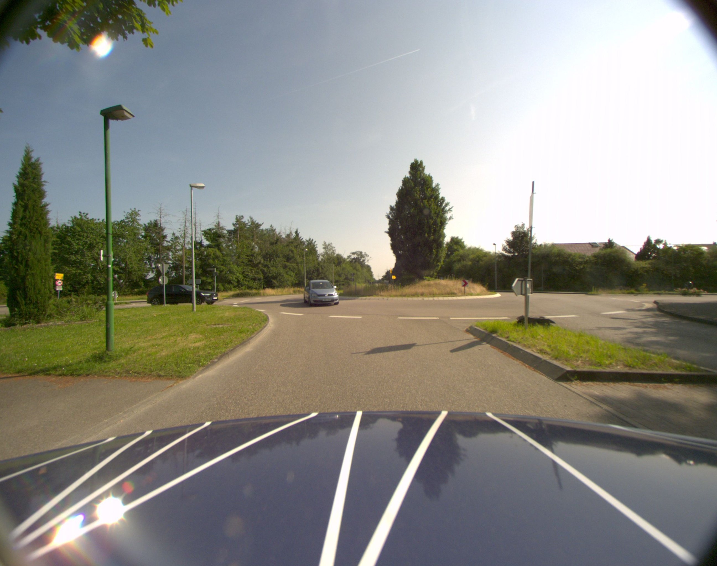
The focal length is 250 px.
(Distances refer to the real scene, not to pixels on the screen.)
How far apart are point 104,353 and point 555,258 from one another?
41593 mm

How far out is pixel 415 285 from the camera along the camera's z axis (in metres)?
21.1

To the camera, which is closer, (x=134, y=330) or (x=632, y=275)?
(x=134, y=330)

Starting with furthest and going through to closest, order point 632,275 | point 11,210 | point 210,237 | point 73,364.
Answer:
point 210,237, point 632,275, point 11,210, point 73,364

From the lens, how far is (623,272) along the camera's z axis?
1245 inches

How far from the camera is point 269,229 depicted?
226ft

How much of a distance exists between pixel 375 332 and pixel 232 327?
4.86 meters

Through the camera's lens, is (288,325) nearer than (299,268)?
Yes

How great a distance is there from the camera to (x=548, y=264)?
32.9m

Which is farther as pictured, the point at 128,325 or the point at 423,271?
the point at 423,271

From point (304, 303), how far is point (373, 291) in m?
5.43

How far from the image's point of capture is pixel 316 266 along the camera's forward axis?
172 ft

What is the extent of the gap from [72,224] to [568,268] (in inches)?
2588

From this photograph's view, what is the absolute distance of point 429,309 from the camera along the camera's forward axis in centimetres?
1327

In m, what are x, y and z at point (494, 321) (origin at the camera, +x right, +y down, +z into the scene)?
(5.17, 1.37, 9.65)

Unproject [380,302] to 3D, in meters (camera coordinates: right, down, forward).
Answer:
(1.40, 1.15, 17.38)

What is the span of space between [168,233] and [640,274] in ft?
246

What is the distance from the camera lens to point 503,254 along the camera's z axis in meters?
37.1

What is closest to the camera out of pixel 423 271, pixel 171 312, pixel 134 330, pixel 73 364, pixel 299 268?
pixel 73 364

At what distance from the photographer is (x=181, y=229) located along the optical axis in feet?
147

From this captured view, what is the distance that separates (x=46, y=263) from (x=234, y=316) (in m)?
7.23

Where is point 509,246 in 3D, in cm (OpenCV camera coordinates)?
(2217, -587, 3730)

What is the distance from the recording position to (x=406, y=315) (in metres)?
11.4
